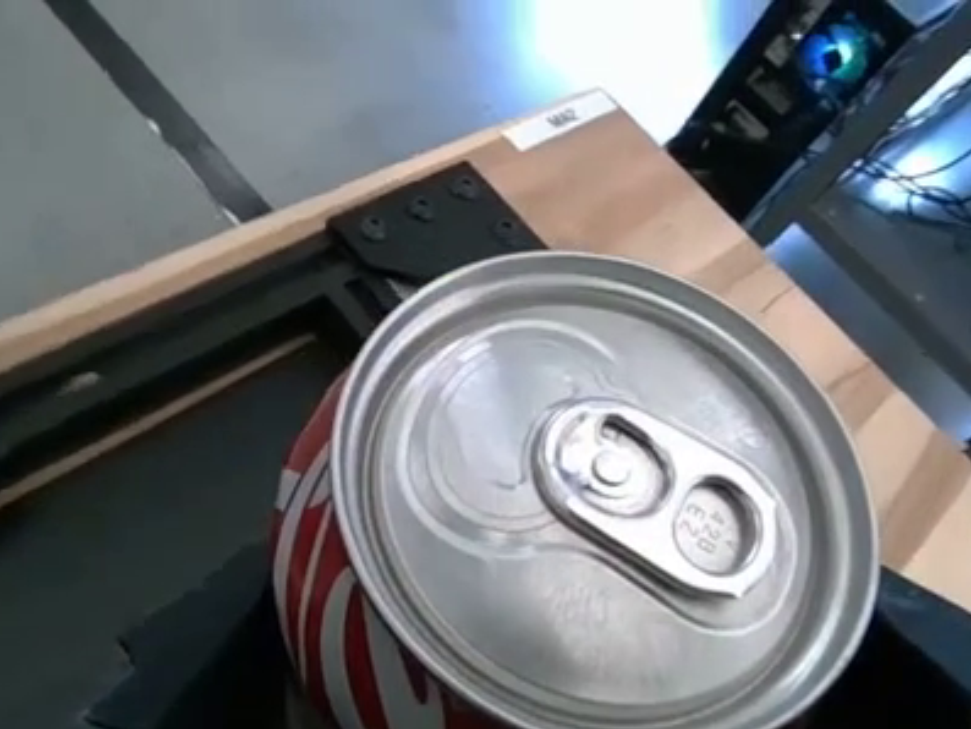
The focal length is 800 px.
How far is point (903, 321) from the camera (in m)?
1.45
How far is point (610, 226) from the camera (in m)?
0.31
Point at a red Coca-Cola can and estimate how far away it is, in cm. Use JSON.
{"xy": [573, 529], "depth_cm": 7.4}
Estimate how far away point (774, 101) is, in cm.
154.8
